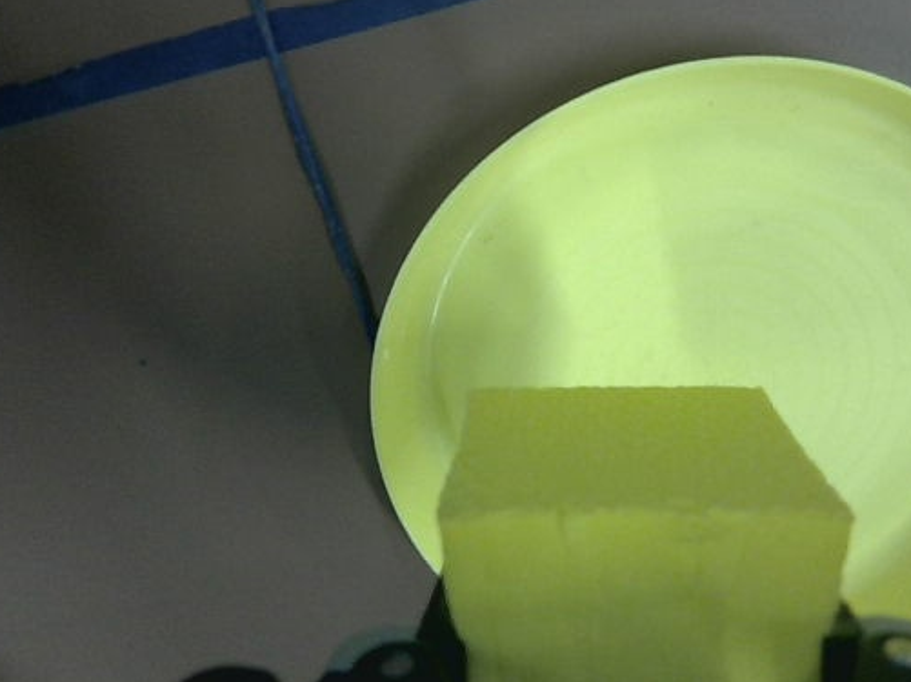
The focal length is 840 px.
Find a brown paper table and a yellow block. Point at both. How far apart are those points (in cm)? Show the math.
Brown paper table: pixel (140, 379), depth ≈ 24.5 cm
Yellow block: pixel (640, 550), depth ≈ 11.1 cm
Gap across the image ≈ 13.4 cm
Depth gap = 24.5 − 11.1 = 13.4 cm
Distance = √(gap across the image² + depth gap²) = √(13.4² + 13.4²) = 19.0 cm
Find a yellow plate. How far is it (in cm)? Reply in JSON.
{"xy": [882, 271], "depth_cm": 23.5}
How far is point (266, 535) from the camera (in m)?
0.265
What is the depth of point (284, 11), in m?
0.210
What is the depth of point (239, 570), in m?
0.270
